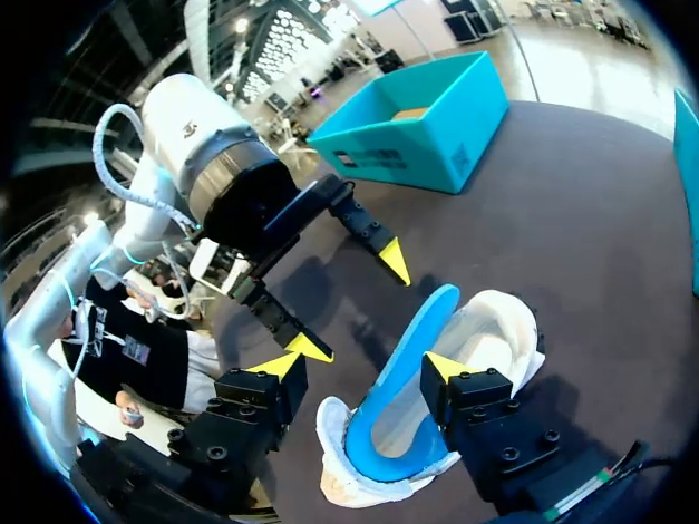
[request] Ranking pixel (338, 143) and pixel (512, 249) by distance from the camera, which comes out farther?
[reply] pixel (338, 143)
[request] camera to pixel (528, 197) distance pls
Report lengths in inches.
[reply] 9.6 inches
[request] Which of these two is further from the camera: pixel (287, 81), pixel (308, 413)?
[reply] pixel (287, 81)
